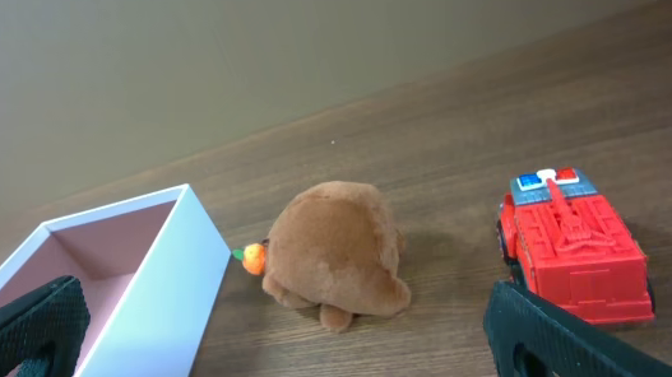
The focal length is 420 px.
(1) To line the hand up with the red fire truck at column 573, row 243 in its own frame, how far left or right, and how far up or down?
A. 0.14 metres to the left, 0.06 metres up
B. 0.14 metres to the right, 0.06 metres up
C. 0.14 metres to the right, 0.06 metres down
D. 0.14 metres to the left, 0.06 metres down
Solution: C. 0.14 metres to the right, 0.06 metres down
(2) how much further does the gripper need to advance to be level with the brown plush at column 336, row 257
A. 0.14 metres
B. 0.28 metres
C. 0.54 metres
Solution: A. 0.14 metres
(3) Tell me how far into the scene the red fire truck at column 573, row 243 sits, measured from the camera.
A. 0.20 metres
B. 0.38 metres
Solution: A. 0.20 metres
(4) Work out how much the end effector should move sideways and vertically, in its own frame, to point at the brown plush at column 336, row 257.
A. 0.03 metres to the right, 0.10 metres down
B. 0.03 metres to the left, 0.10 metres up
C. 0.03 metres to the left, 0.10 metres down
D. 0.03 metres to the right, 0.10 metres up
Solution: A. 0.03 metres to the right, 0.10 metres down
